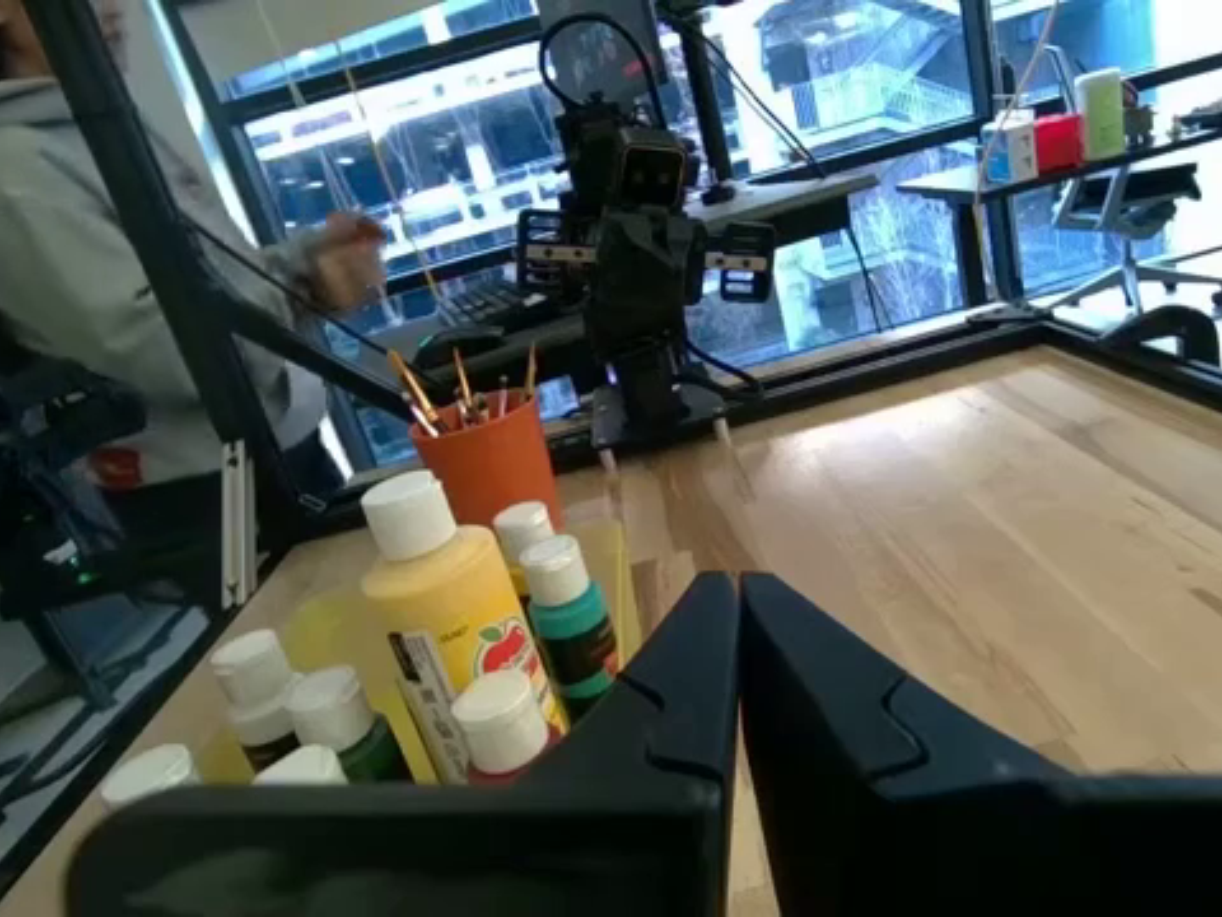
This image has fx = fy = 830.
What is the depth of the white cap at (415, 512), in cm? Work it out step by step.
True span ≈ 2.5 cm
Edge pixels: (373, 530), (446, 500)
Apparent span = √((446 − 373)² + (530 − 500)²) = 79 px
Distance from the camera = focal length × true span ÷ apparent span = 830 × 2.5 ÷ 79 = 26.3 cm
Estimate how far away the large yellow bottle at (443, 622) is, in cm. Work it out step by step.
True span ≈ 4.5 cm
Edge pixels: (389, 644), (515, 595)
Apparent span = √((515 − 389)² + (644 − 595)²) = 135 px
Distance from the camera = focal length × true span ÷ apparent span = 830 × 4.5 ÷ 135 = 27.7 cm
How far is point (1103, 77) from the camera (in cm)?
215.8
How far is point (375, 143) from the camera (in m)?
3.572
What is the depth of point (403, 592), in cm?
27.0
